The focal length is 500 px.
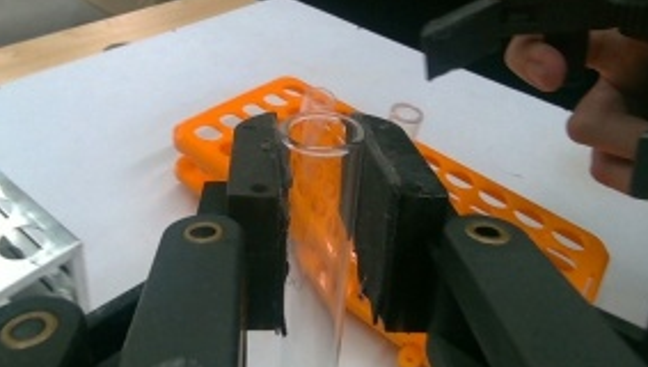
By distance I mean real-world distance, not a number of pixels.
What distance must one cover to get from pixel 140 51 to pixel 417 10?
2.918ft

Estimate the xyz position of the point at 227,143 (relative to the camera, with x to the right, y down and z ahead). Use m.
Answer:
(-0.061, -0.025, 0.307)

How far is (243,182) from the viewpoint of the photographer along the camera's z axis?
83 mm

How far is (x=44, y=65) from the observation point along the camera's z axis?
0.46 metres

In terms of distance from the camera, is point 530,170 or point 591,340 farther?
point 530,170

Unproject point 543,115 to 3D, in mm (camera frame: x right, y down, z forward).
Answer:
(214, -68, 513)

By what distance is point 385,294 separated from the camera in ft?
0.28

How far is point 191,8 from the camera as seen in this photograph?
0.62 m

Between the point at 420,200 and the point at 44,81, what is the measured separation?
0.42 m

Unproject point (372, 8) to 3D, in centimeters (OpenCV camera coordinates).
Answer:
(12.2, -45.6, 128.7)

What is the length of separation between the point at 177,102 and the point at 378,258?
0.37 meters

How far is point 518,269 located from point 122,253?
0.858 ft

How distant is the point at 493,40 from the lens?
0.23m

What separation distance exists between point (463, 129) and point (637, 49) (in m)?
0.23

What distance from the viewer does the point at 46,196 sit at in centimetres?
30.5

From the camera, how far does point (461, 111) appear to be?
1.610 ft

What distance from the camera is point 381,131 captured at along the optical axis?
100 mm

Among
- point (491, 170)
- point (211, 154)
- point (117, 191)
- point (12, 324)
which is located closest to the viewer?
point (12, 324)

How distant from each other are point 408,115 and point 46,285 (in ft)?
0.57

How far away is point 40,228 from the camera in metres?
0.19

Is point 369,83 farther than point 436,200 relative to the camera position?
Yes

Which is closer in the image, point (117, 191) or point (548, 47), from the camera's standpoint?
point (548, 47)

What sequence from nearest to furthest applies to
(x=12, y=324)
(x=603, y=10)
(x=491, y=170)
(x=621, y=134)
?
1. (x=12, y=324)
2. (x=603, y=10)
3. (x=621, y=134)
4. (x=491, y=170)
